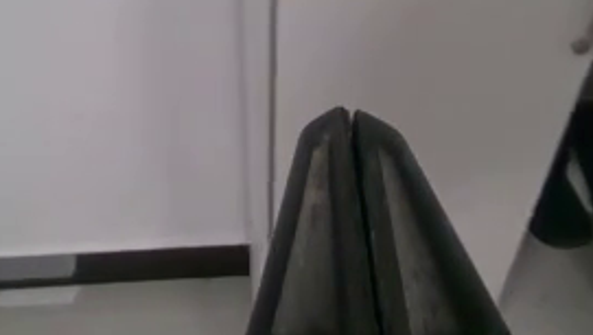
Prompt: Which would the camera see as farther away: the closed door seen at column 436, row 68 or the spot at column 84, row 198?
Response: the spot at column 84, row 198

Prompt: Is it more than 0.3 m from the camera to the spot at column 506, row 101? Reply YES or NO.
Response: YES

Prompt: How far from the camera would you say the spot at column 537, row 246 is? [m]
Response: around 1.031 m

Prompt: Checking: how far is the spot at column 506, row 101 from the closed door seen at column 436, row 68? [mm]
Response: around 81 mm

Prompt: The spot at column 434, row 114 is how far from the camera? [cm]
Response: around 62.4 cm

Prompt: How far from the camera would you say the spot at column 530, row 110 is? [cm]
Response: around 63.2 cm

